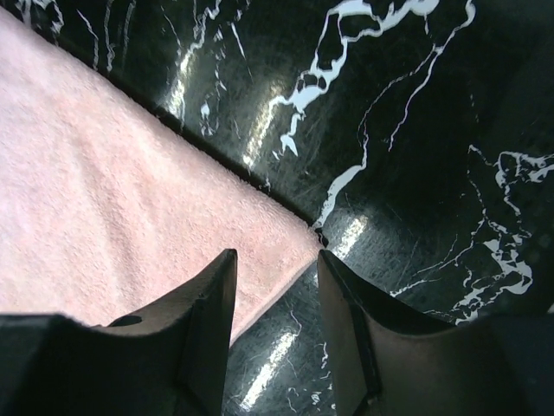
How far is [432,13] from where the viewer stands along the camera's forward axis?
14.6 cm

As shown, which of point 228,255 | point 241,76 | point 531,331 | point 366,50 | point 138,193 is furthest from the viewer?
point 138,193

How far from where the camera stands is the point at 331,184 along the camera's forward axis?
187mm

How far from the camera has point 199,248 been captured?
0.232 meters

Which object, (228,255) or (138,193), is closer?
(228,255)

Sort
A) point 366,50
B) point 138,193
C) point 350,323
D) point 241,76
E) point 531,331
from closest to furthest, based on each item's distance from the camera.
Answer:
1. point 531,331
2. point 350,323
3. point 366,50
4. point 241,76
5. point 138,193

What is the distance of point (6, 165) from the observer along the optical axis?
0.942 feet

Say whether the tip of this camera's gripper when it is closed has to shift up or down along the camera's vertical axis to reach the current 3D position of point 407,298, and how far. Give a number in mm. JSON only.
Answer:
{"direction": "down", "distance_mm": 29}

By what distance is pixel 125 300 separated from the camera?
0.274 metres

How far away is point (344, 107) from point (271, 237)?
85 mm

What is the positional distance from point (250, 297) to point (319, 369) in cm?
6.9

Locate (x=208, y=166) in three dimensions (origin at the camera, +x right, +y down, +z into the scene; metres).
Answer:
(-0.044, -0.027, 0.206)

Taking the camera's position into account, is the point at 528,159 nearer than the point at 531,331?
No

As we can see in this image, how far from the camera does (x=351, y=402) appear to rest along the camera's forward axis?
0.273ft

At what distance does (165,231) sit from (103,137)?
78mm

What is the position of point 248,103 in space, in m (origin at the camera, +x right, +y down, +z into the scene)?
(-0.018, -0.061, 0.192)

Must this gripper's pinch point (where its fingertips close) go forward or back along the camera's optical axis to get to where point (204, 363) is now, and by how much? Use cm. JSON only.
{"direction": "back", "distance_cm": 6.3}

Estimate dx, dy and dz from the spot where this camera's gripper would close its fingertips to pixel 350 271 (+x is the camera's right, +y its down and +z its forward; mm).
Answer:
(25, 1, -36)

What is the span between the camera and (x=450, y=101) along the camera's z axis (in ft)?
0.501

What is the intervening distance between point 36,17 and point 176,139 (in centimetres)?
14.2

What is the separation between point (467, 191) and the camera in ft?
0.529

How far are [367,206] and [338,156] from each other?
0.031 m

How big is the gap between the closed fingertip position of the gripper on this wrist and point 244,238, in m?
0.071

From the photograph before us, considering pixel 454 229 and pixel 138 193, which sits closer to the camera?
pixel 454 229

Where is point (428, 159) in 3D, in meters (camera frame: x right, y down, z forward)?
(0.072, -0.025, 0.164)

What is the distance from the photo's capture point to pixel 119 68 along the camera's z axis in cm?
22.3

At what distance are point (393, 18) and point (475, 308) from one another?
0.489 feet
